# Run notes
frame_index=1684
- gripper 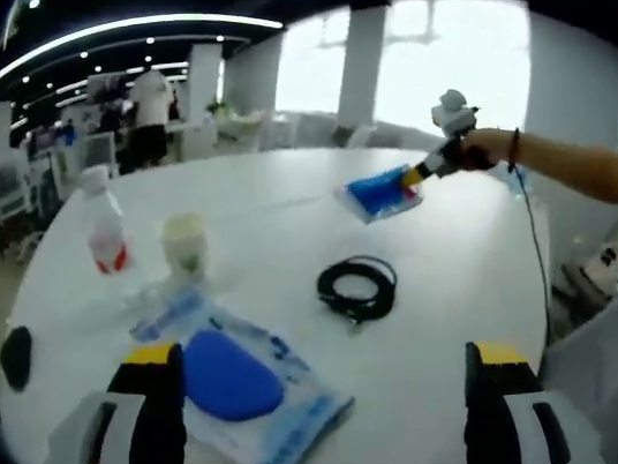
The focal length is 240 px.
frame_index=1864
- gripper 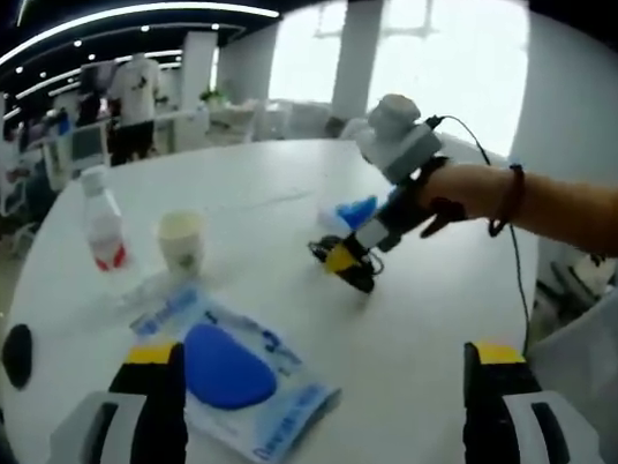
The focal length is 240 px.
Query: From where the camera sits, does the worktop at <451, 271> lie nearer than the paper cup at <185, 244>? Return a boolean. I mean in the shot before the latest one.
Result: false
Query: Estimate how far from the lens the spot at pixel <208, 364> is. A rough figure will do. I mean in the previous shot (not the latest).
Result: approximately 19 cm
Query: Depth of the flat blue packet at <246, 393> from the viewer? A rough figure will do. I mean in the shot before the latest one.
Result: approximately 17 cm
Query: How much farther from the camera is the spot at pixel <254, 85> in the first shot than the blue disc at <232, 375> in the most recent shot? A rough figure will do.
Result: 428 cm
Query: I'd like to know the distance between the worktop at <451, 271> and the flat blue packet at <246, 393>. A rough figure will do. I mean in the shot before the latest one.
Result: approximately 36 cm
